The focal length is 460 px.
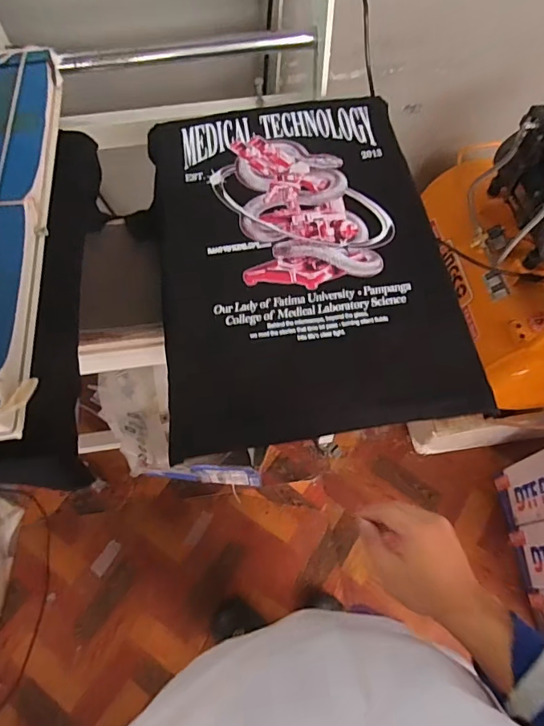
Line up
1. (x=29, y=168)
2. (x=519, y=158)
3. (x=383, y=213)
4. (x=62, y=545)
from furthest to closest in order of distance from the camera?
(x=62, y=545) > (x=519, y=158) > (x=383, y=213) > (x=29, y=168)

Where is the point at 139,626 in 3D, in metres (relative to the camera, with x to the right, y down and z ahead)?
(-0.378, 0.750, 1.321)

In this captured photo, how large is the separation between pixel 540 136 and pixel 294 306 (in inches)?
28.54

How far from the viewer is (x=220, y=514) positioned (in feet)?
4.617

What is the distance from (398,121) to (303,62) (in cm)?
33.2

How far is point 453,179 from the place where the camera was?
1.300m

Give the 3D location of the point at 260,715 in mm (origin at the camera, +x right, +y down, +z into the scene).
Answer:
(-7, 220, 290)

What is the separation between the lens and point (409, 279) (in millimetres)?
640

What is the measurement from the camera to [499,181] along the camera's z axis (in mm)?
1116

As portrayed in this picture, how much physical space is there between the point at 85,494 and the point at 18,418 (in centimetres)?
103.2

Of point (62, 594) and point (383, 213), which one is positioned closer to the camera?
point (383, 213)

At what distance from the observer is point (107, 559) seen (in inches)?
53.76

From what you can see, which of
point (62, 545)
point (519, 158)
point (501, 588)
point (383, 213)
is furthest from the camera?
point (62, 545)

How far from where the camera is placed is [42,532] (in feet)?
4.566

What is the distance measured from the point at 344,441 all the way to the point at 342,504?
0.633 feet

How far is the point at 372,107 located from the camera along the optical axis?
81.9cm

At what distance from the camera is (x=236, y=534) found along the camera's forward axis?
1394 millimetres

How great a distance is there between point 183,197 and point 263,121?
22.3cm

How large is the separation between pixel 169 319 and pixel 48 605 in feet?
3.613

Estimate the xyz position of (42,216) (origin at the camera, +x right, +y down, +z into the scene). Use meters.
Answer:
(-0.295, -0.188, 0.598)

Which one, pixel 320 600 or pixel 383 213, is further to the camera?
pixel 320 600

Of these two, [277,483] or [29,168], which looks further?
[277,483]

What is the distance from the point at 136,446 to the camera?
1.142m
